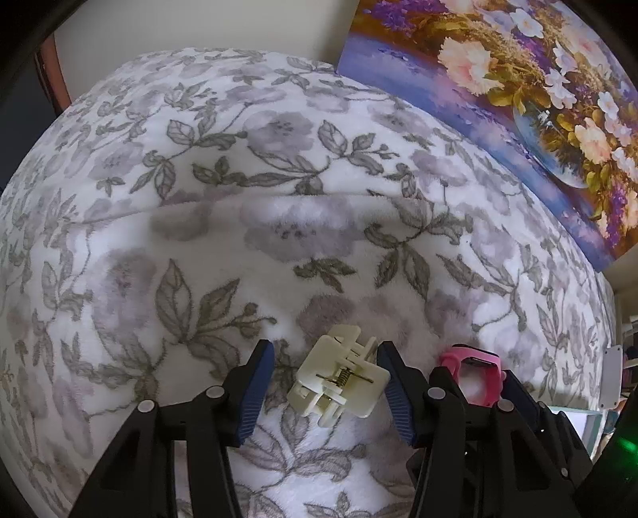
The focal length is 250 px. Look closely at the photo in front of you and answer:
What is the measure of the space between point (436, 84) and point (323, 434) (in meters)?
0.37

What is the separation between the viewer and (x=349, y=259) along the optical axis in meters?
0.16

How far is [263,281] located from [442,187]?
177 millimetres

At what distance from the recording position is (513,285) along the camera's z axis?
0.18 meters

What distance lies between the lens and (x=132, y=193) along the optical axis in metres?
0.14

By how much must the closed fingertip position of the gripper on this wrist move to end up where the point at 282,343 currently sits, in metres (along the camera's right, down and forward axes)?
(-0.023, 0.001, 0.005)

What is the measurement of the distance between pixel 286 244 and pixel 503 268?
19.1cm

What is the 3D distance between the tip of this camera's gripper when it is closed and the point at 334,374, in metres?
0.04

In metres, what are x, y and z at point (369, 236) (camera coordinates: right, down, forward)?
(0.032, -0.030, 0.164)

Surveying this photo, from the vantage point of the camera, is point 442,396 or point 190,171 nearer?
point 442,396

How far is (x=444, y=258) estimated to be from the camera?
16.9 cm

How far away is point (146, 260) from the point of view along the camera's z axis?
0.13 metres

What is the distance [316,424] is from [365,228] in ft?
0.43

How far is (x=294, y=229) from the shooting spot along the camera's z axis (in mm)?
157

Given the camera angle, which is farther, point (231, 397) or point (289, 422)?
point (289, 422)

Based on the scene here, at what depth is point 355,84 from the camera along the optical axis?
0.23 metres

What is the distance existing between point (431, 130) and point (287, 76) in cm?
18.6

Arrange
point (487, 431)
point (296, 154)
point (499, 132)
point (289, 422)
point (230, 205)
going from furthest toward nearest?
point (499, 132), point (296, 154), point (230, 205), point (289, 422), point (487, 431)

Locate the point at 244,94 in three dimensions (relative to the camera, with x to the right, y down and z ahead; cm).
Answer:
(-8.6, -20.2, 19.9)

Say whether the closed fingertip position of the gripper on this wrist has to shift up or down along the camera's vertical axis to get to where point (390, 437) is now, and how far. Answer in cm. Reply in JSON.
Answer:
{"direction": "down", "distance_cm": 6.4}

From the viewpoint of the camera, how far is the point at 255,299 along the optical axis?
14.0cm

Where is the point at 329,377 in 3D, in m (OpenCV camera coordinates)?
(0.003, 0.040, 0.095)

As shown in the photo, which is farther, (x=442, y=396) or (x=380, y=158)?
(x=380, y=158)

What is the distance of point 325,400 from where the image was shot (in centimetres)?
10.4

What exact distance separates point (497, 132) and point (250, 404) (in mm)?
370

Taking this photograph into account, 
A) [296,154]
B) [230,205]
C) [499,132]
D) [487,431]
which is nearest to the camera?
[487,431]

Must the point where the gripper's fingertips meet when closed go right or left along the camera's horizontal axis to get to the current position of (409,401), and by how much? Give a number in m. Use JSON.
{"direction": "right", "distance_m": 0.031}
